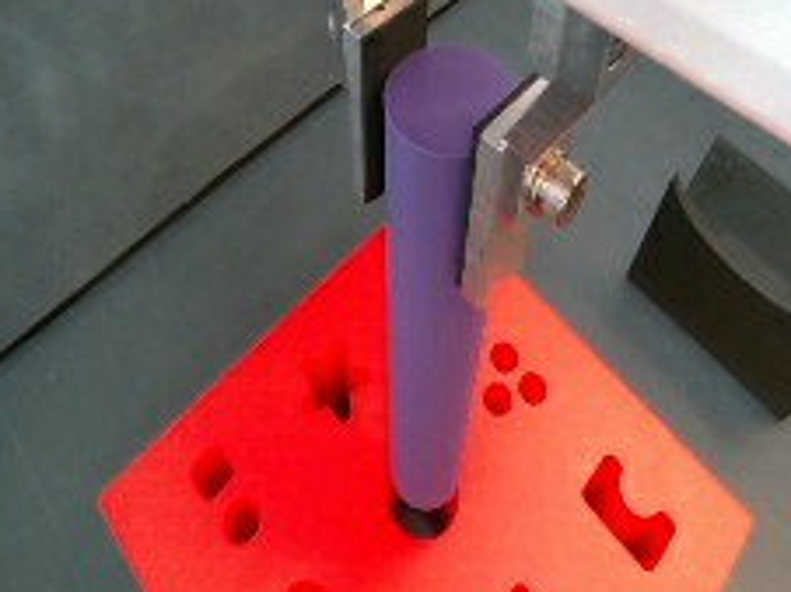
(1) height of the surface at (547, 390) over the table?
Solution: Roughly 5.0 centimetres
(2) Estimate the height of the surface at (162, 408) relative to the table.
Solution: Roughly 0.0 centimetres
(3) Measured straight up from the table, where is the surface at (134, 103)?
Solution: Roughly 5.2 centimetres
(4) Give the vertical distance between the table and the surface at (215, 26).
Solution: Roughly 6.1 centimetres
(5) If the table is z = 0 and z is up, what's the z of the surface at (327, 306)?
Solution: Roughly 4.9 centimetres
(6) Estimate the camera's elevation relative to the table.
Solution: Roughly 30.5 centimetres
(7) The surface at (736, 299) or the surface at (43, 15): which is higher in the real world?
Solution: The surface at (43, 15)
